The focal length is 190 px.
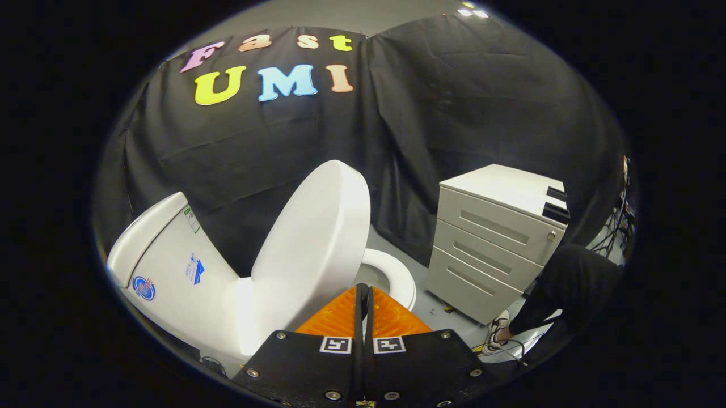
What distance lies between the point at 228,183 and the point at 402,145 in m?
1.021

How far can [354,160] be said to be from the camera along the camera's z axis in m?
1.199

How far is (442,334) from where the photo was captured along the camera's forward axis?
64 millimetres

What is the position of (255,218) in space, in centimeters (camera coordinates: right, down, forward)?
(-61.2, 4.4, 88.0)

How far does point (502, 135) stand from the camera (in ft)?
2.113

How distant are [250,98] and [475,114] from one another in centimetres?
118.6

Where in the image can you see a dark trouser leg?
(566, 289)

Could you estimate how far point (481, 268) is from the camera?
43.2 cm

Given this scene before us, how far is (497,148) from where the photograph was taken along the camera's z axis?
0.702m

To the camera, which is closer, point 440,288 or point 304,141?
point 440,288

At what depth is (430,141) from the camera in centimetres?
98.1

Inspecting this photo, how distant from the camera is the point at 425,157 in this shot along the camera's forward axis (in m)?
1.036

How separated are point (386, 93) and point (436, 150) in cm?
57.3

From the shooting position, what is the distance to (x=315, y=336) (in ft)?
0.220

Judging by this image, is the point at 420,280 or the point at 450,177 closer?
the point at 420,280

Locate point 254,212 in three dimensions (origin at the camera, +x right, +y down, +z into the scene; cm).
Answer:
(-60.8, 0.5, 87.0)

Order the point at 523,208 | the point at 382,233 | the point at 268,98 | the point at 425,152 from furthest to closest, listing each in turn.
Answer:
the point at 382,233 > the point at 425,152 > the point at 268,98 > the point at 523,208

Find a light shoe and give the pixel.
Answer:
[493,329]

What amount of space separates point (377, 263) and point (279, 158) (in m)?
0.804
